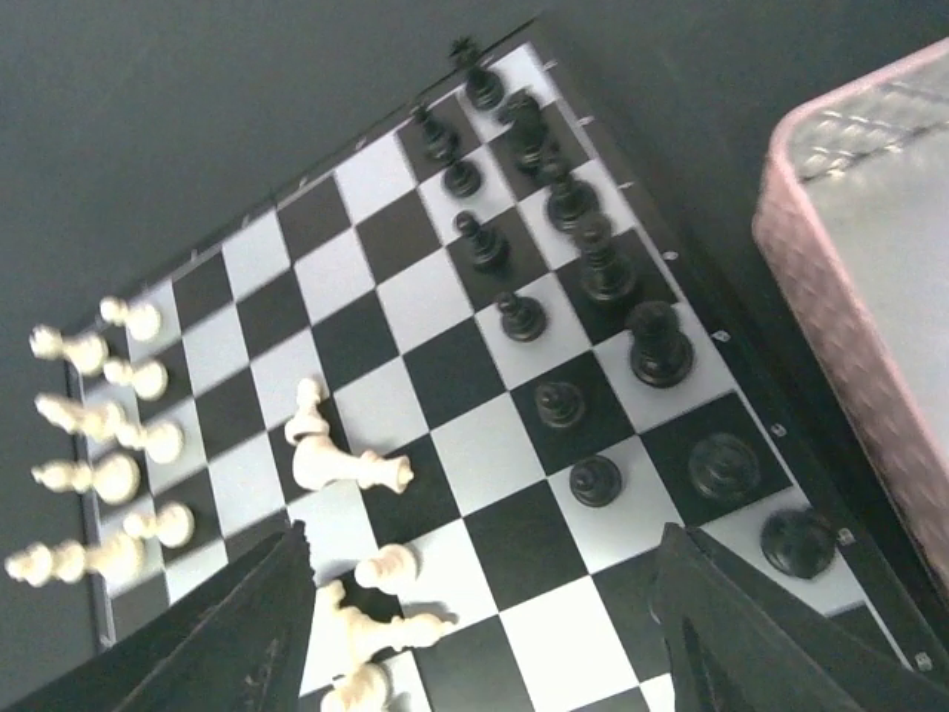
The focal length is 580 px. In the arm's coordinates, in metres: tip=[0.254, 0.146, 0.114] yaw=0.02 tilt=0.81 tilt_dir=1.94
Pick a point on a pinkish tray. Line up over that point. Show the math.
Pinkish tray: at (851, 221)
Going straight down, the gripper lands at: (584, 547)
Error right in the image ≈ 0.089 m
Error up in the image ≈ 0.099 m
Image right, in the arm's axes = (cos(yaw), sin(yaw)) = (cos(0.02), sin(0.02)) = (1.000, 0.020)
Image up, in the arm's axes = (-sin(yaw), cos(yaw)) = (-0.020, 1.000)
Move = error right × image right + error up × image up = 0.089 × (1.000, 0.020) + 0.099 × (-0.020, 1.000) = (0.087, 0.101) m
Goal = tip + move = (0.254, 0.146) + (0.087, 0.101) = (0.341, 0.247) m
Length of the move = √(0.087² + 0.101²) = 0.133 m
Lined up to begin with (within 0.02 m)? 0.133 ≥ 0.02, so no
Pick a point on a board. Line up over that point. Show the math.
Board: at (344, 282)
Going straight down, the gripper lands at: (584, 547)
Error right in the image ≈ -0.091 m
Error up in the image ≈ 0.101 m
Image right, in the arm's axes = (cos(yaw), sin(yaw)) = (cos(0.02), sin(0.02)) = (1.000, 0.020)
Image up, in the arm's axes = (-sin(yaw), cos(yaw)) = (-0.020, 1.000)
Move = error right × image right + error up × image up = -0.091 × (1.000, 0.020) + 0.101 × (-0.020, 1.000) = (-0.093, 0.099) m
Goal = tip + move = (0.254, 0.146) + (-0.093, 0.099) = (0.161, 0.245) m
Length of the move = √((-0.093)² + 0.099²) = 0.136 m
Lined up to begin with (within 0.02 m)? 0.136 ≥ 0.02, so no
